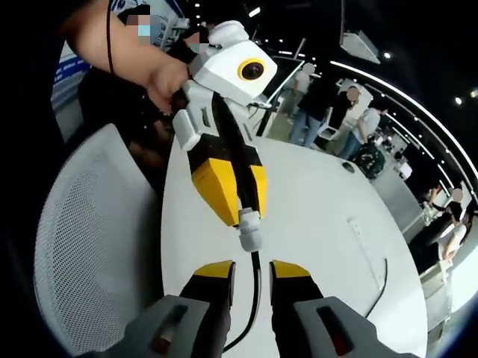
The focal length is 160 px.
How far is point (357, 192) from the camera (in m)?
0.677
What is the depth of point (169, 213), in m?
0.291
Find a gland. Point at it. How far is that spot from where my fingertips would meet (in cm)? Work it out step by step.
Where the fingertips would meet: at (250, 257), depth ~ 12.5 cm
Gland: at (249, 227), depth ~ 10.7 cm
Forward = object depth - fingertip depth = 10.7 - 12.5 = -1.8 cm
Right of the fingertips ~ -0.2 cm
Down from the fingertips ~ -3.3 cm
Straight-line distance = sqrt(forward**2 + right**2 + down**2) = sqrt((-1.8)**2 + (-0.2)**2 + (-3.3)**2) = 3.8 cm
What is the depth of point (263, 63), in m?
0.121
